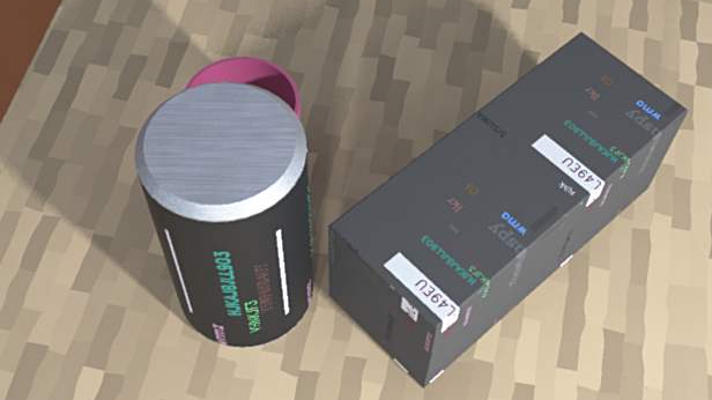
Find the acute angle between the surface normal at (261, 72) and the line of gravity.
89 degrees
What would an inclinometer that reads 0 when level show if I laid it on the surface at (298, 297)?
90 degrees
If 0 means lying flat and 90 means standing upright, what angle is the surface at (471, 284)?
0 degrees
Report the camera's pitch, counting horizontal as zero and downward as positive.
57 degrees
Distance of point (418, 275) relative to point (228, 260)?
8.0cm
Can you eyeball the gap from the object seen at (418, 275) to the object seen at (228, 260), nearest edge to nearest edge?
0.8cm
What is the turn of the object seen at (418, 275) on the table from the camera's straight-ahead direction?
46 degrees
